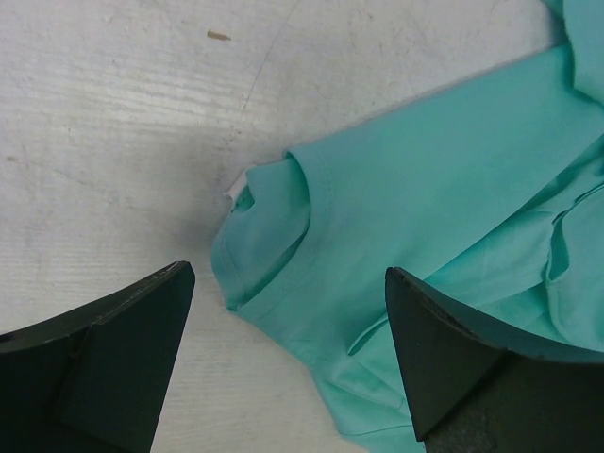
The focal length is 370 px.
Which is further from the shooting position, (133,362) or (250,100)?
(250,100)

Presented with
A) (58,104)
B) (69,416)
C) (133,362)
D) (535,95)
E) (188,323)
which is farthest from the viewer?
(535,95)

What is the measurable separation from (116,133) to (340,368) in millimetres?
193

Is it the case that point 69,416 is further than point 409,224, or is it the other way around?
point 409,224

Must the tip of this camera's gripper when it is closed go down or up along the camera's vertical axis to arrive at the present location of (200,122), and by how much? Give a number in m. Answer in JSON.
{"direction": "up", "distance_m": 0.077}

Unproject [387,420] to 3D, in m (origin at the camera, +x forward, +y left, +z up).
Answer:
(0.270, -0.064, -0.139)

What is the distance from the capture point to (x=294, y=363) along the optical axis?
10.18 inches

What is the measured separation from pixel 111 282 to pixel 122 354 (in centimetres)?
13.5

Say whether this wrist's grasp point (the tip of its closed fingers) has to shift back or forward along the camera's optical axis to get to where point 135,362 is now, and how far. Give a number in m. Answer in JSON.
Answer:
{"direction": "back", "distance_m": 0.048}

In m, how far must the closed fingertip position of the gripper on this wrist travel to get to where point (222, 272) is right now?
0.07

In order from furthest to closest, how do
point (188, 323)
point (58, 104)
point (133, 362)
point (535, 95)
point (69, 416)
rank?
point (535, 95) > point (188, 323) > point (58, 104) > point (133, 362) > point (69, 416)

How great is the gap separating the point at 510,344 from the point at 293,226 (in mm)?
144

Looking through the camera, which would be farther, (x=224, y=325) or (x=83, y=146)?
(x=224, y=325)

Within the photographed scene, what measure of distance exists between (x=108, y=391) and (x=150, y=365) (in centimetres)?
2.3

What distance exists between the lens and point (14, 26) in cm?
17.4

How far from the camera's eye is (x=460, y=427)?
80 millimetres

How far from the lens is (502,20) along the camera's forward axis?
0.786 feet

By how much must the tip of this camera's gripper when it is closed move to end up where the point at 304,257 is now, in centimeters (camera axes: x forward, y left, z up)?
(6.7, -0.7, 0.2)

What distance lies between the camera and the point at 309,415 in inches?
10.71

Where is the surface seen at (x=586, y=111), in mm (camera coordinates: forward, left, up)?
(258, -202, 84)

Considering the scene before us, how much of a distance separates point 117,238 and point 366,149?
0.494ft

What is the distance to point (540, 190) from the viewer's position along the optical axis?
0.821 feet

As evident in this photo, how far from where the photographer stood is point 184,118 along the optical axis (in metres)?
0.20

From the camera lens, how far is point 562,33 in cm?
25.4

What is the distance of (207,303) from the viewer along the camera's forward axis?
23.1 centimetres

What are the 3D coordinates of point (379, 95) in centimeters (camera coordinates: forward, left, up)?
(23.0, -5.0, 8.4)

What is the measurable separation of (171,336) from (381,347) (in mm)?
157
